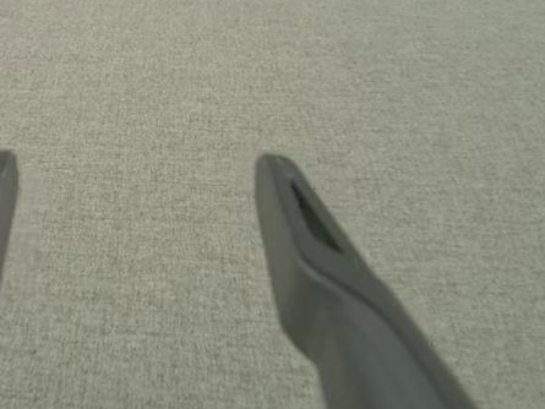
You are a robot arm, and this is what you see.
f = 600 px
Seen from the camera, of the spot at x=222, y=230 and the spot at x=544, y=118 the further one is the spot at x=544, y=118.
Seen from the camera, the spot at x=235, y=37 lies at a depth of 30.3 cm.
The camera is separated from the spot at x=129, y=176 by 22.0 cm.
Of the spot at x=529, y=80 and the spot at x=125, y=383, the shallower in depth is the spot at x=125, y=383.
